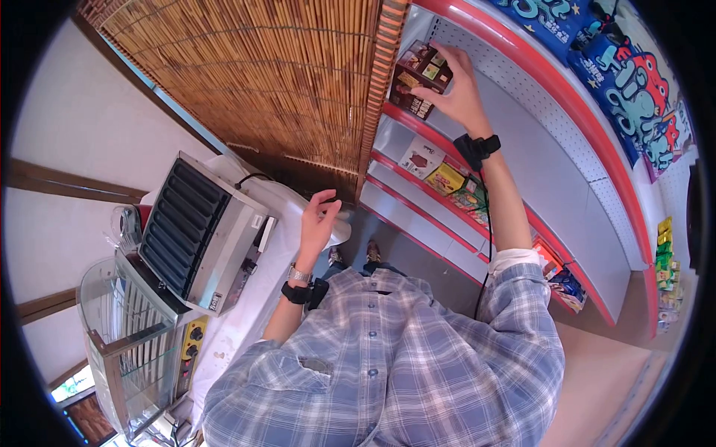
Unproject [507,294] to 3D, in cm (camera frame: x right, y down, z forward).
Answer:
(21.4, 10.8, 25.5)

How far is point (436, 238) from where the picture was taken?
1.389 m

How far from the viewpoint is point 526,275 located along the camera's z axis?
261 mm

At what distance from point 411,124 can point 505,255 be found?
33.3 cm

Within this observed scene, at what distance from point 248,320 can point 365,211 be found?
108.4cm

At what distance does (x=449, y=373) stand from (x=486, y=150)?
0.319m

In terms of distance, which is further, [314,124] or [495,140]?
[314,124]

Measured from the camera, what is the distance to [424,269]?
1.647 m

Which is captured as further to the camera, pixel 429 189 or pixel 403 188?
pixel 403 188

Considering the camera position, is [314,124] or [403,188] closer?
[314,124]

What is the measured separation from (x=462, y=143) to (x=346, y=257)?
1.246 metres

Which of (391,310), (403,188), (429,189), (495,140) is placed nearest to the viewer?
(495,140)

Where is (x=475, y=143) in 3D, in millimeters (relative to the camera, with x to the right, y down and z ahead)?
(200, -122, 328)

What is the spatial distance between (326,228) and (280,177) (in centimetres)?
56.1

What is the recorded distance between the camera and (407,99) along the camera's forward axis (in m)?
0.388

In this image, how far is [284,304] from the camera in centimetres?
41.0

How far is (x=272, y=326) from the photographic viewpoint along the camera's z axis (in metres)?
0.394

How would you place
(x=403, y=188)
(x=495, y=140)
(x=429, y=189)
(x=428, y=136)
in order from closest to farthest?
(x=495, y=140), (x=428, y=136), (x=429, y=189), (x=403, y=188)

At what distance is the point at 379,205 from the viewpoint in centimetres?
152.8

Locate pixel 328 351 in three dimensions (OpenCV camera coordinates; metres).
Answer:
(-0.033, 0.173, 0.258)

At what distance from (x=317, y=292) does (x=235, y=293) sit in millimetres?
290

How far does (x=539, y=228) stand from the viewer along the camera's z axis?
0.423 m

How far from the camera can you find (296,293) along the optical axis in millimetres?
410
